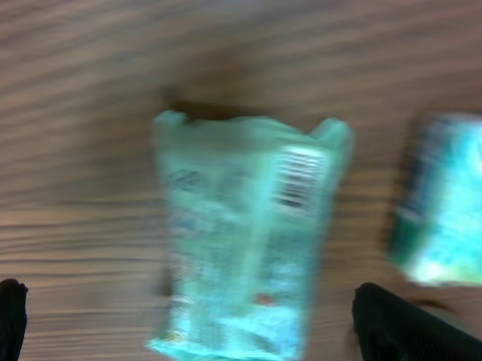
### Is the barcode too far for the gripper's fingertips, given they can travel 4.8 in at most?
no

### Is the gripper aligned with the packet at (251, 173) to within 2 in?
yes

